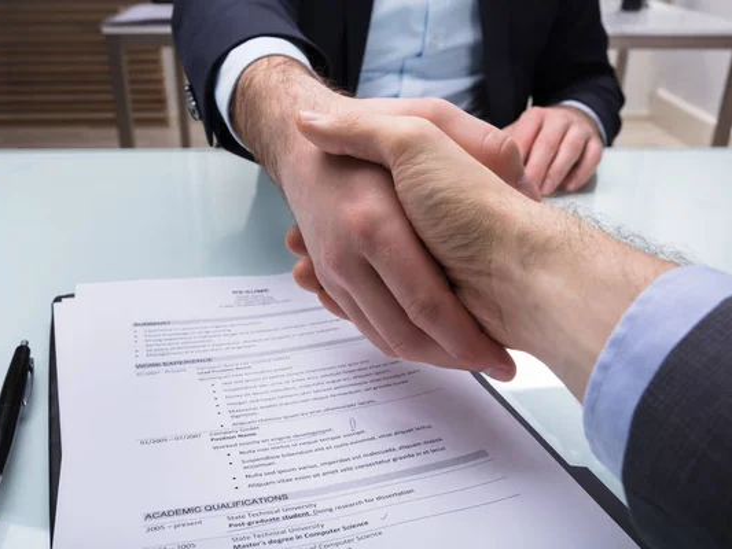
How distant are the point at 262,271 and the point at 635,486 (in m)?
0.39

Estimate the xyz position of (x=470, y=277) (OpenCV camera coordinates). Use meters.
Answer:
(0.07, 0.00, 0.47)

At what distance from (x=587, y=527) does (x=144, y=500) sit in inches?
9.3

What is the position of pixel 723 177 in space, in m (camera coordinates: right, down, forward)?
(0.44, -0.12, 0.86)

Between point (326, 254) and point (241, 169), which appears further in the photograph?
point (241, 169)

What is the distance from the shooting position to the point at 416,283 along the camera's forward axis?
0.45m

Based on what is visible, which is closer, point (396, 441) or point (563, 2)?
point (396, 441)

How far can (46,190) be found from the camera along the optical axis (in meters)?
0.77

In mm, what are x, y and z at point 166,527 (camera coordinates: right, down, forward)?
(-103, 131, 353)

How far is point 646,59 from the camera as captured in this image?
3362mm

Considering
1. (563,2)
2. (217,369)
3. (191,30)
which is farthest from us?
(563,2)

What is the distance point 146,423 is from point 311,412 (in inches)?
4.0

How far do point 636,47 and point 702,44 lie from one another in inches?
7.3

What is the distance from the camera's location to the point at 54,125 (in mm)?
3339

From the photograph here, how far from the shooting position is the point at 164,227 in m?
0.69

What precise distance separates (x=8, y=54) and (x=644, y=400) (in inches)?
144

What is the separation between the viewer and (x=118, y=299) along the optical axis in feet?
1.79

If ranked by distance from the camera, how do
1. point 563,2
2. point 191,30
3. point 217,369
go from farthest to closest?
point 563,2
point 191,30
point 217,369

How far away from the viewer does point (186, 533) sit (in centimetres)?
35

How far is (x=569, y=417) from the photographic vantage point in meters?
0.47

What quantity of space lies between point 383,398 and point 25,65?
344 centimetres

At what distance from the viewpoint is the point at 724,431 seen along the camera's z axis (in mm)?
285

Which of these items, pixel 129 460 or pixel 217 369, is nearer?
pixel 129 460
